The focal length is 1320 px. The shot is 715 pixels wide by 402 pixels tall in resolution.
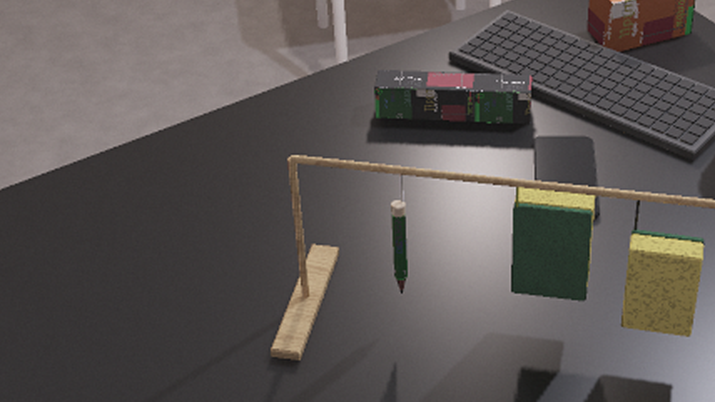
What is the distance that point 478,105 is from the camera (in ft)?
5.210

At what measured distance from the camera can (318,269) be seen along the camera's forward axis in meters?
1.399

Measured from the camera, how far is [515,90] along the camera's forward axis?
157.0 centimetres

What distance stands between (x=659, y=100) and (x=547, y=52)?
16.7cm

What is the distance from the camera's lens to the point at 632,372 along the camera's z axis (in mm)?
1280

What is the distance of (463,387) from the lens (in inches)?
50.29

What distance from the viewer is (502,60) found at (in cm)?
167.3

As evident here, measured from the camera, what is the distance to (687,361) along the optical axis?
1.288 meters

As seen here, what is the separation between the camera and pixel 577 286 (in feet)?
4.174

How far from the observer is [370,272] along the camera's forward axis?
1409 mm

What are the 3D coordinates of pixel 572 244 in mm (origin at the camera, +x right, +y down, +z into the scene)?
(203, 41, 1240)

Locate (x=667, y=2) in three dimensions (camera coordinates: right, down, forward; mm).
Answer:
(400, -256, 1682)

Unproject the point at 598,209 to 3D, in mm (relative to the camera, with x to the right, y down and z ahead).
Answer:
(268, 9, 1456)

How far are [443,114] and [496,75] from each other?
8.0 centimetres
